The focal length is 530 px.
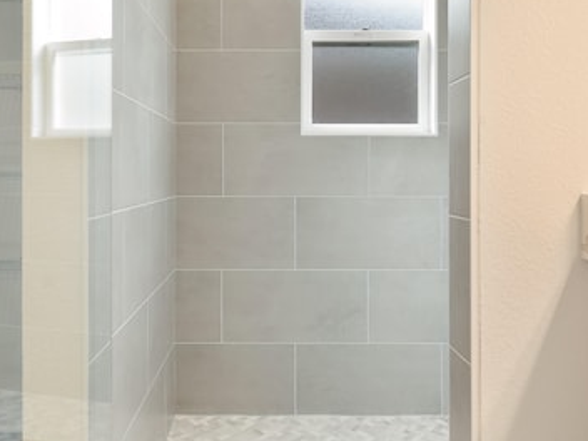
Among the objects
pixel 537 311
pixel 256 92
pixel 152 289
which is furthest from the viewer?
pixel 256 92

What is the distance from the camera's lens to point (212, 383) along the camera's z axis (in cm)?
252

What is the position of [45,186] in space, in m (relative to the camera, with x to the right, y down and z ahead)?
(-0.49, -0.07, 1.06)

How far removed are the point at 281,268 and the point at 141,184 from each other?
2.99 ft

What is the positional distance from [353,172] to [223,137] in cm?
63

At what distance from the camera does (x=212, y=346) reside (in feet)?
8.25

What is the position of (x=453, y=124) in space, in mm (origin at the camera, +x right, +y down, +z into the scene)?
(358, -218, 1172)

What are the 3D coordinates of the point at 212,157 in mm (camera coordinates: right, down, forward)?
(-374, -295, 2443)

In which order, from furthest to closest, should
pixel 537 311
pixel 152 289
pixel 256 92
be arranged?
1. pixel 256 92
2. pixel 152 289
3. pixel 537 311

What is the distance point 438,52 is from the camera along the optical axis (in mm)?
2433

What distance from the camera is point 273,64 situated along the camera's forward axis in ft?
7.91

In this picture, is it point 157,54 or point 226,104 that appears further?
point 226,104

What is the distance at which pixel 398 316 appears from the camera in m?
2.50

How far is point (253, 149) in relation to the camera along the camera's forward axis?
245cm

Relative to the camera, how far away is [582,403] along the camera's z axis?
1.10m

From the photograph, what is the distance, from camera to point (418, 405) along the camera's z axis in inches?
99.1

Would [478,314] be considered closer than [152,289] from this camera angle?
Yes

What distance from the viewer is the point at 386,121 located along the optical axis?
252 centimetres

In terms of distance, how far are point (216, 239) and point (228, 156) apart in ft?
1.28

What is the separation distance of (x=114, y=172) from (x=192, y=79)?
108cm

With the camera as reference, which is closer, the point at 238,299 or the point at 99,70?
the point at 99,70

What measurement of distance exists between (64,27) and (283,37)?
144 cm

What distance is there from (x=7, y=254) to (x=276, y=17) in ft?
5.88
